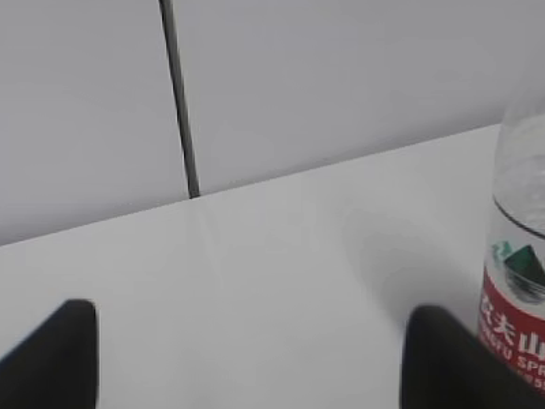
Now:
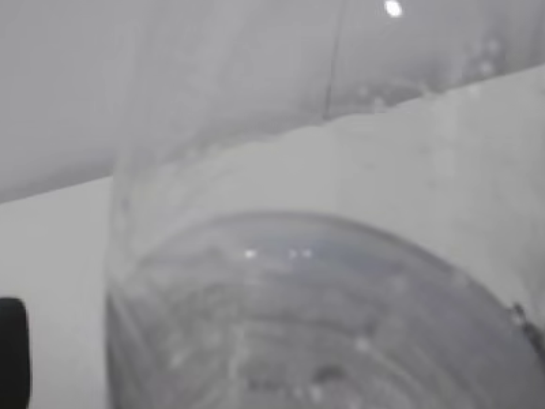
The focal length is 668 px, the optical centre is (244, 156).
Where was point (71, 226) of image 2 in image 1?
[414, 172]
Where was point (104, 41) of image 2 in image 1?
[432, 48]
